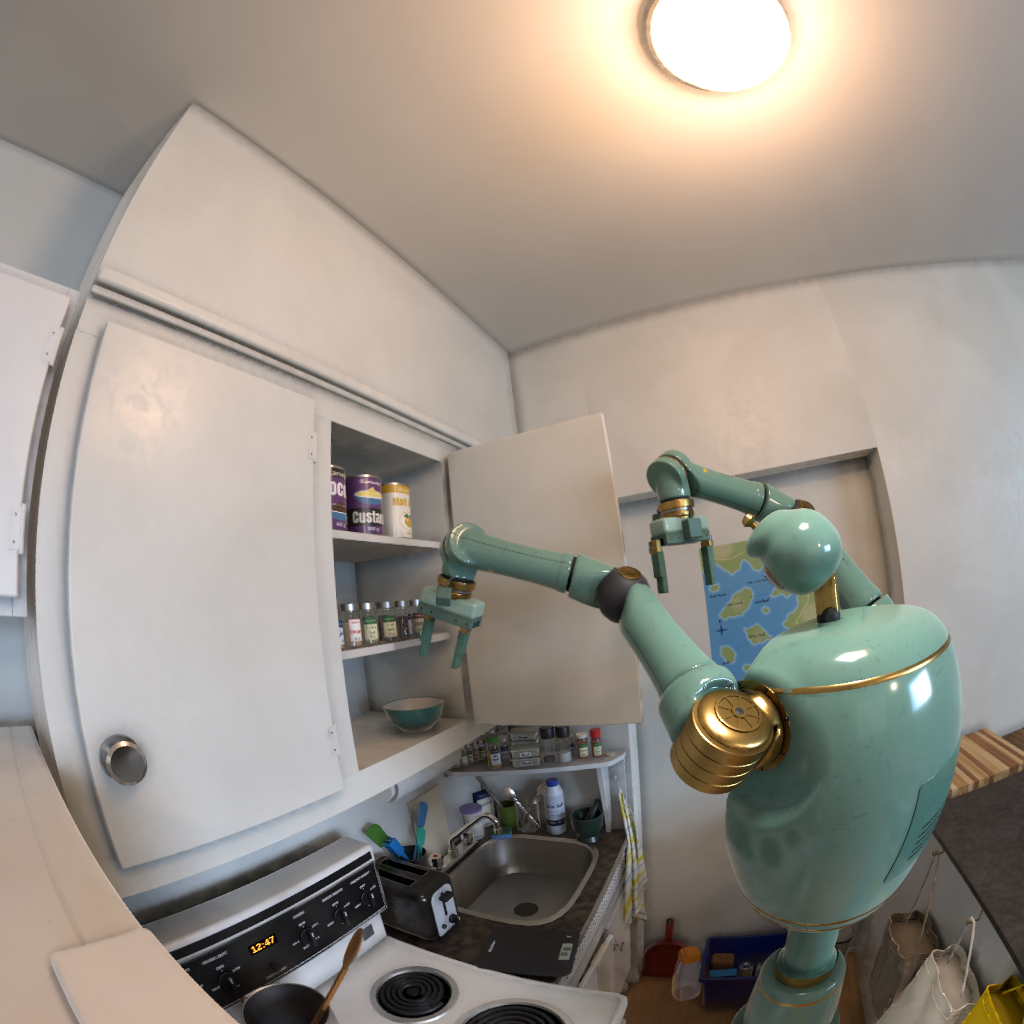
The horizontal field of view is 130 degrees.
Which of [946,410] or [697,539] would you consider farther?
[946,410]

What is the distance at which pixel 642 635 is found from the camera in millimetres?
596

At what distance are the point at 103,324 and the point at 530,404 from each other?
4.552 ft

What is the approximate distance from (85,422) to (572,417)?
1406 millimetres

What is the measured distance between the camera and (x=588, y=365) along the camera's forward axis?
154.3 cm

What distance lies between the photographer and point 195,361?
509 mm

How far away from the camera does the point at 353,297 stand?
2.907 ft

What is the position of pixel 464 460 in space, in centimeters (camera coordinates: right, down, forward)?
(-11.6, -12.6, 109.4)

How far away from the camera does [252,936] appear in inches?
18.11

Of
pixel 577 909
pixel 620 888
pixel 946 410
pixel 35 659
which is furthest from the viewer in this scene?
pixel 620 888

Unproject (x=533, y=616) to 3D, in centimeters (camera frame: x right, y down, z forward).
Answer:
(4.7, 22.8, 96.9)

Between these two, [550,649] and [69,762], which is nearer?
[69,762]

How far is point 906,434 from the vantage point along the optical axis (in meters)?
1.038

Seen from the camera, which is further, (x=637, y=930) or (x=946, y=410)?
(x=637, y=930)

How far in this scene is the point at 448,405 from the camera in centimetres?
120.3

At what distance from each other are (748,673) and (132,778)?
0.729 metres

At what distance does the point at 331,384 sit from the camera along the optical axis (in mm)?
786

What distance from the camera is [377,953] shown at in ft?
2.217

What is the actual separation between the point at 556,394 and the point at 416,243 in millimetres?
743

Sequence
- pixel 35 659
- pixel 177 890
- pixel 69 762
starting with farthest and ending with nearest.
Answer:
pixel 177 890 → pixel 35 659 → pixel 69 762

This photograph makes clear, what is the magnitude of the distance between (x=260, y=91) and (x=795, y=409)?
5.332ft

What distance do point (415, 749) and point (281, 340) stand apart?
2.699 ft

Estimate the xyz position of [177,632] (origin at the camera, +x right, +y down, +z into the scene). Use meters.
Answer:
(-0.412, 0.148, 0.437)
